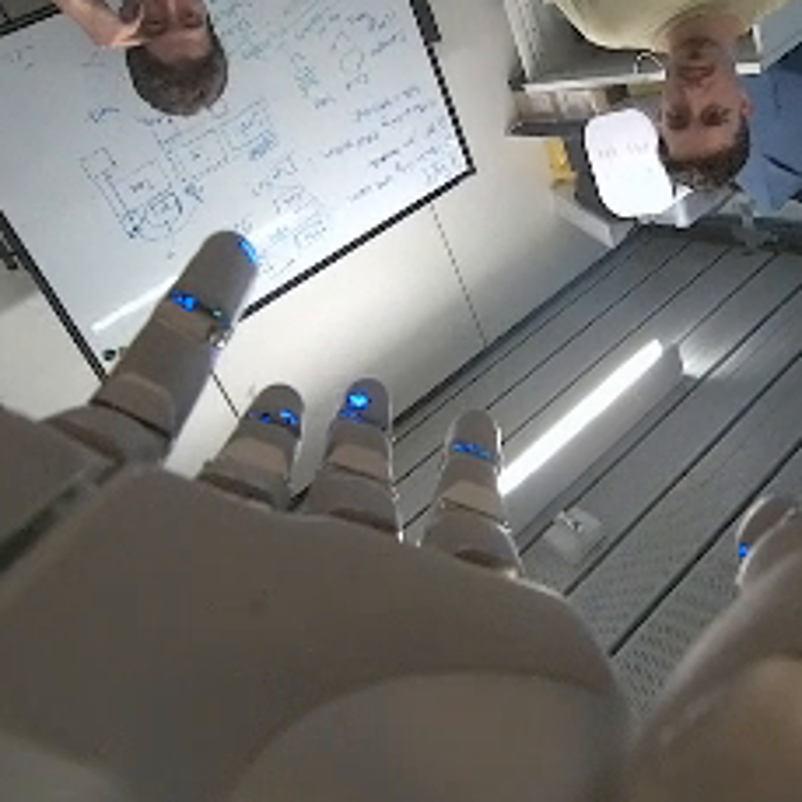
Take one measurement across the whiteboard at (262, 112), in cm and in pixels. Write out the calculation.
Physical size: about 112.7 cm
Edge pixels: (1, 216), (425, 49)
Size in the image = sqrt((425 - 1)^2 + (216 - 49)^2) = 456 px
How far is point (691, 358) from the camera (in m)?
2.437
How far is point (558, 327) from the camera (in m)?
2.841
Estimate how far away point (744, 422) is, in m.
2.155
